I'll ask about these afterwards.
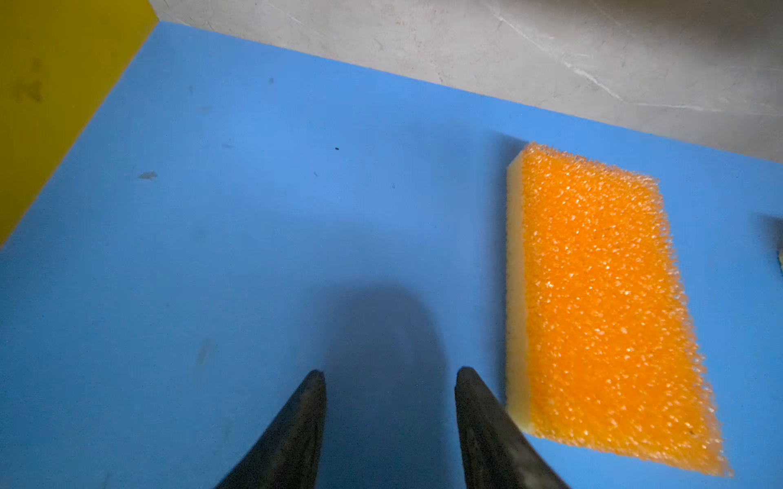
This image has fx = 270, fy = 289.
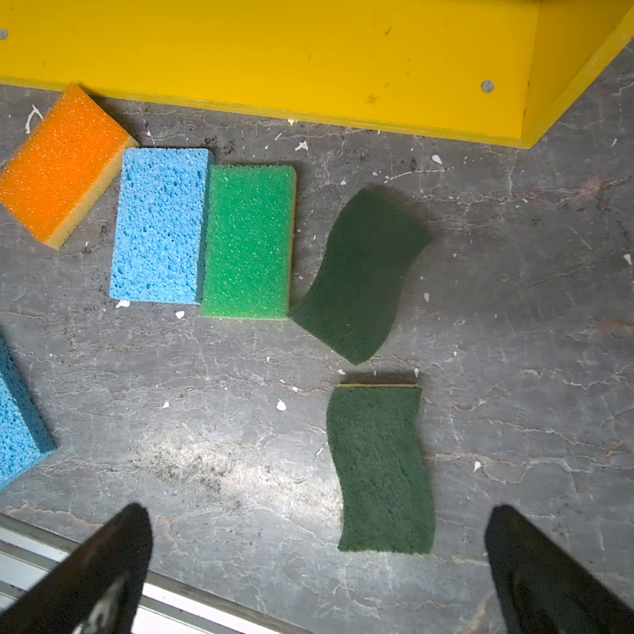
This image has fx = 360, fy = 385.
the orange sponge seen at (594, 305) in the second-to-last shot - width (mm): 77
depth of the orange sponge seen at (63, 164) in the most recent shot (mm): 300
